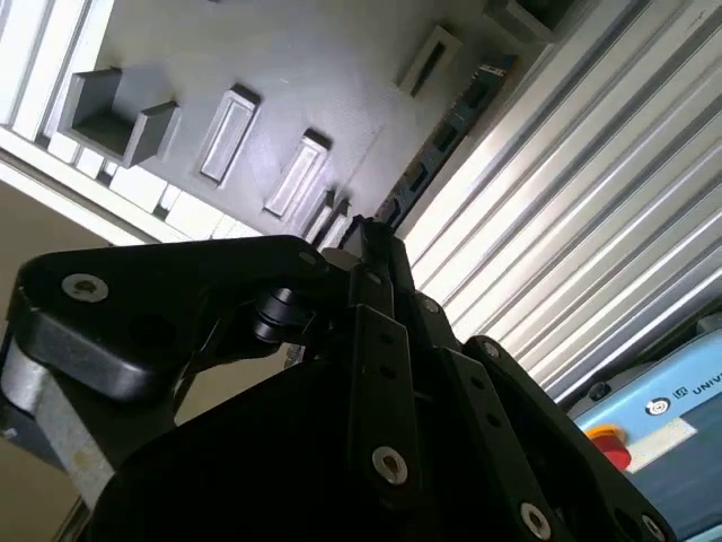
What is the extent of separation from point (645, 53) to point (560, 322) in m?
0.18

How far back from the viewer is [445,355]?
0.10 metres

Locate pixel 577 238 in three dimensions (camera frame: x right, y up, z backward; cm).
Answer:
(14.8, 2.1, -30.2)

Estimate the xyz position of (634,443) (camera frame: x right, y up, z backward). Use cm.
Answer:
(20.9, -13.2, -33.7)

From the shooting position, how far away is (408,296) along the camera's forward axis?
12.7 centimetres

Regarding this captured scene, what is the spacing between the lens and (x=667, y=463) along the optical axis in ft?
1.16

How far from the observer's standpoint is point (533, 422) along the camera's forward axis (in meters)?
0.09

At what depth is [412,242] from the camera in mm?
304

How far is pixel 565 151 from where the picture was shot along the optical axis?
10.79 inches

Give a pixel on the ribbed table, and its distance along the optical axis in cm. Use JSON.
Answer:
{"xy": [586, 226], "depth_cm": 29.8}

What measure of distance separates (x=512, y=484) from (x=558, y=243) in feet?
0.88

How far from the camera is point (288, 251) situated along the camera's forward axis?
0.11 meters

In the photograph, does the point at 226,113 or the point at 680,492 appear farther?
the point at 680,492

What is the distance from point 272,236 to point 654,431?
1.158 feet

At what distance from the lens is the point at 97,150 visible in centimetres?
23.3

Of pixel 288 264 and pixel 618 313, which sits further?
pixel 618 313

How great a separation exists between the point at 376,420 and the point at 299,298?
4.2cm

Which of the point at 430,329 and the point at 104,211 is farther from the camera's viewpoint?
the point at 104,211
